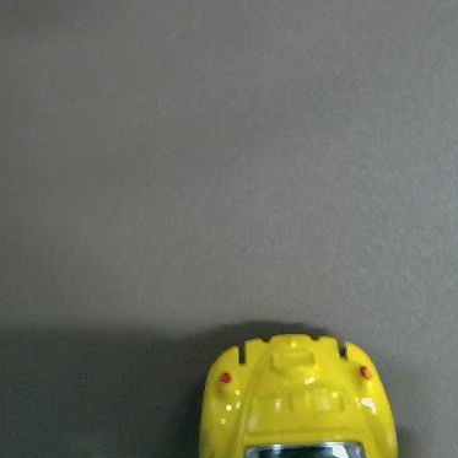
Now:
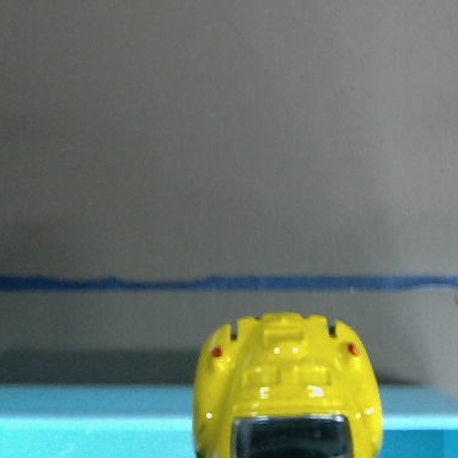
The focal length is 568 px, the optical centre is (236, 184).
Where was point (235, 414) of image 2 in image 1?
moved
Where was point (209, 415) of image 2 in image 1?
moved
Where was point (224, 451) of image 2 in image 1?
moved
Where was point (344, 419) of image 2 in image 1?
moved
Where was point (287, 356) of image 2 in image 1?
moved
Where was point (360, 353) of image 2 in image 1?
moved
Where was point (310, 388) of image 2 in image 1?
moved
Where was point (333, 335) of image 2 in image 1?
moved
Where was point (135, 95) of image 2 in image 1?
[202, 74]
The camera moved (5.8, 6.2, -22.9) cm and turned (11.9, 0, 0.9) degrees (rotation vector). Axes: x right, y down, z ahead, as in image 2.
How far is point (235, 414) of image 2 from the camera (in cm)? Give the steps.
In image 1: it moved, so can't triangulate
Estimated depth ≈ 14.6 cm
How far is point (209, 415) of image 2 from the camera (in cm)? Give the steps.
In image 1: it moved, so can't triangulate
Estimated depth ≈ 15.1 cm
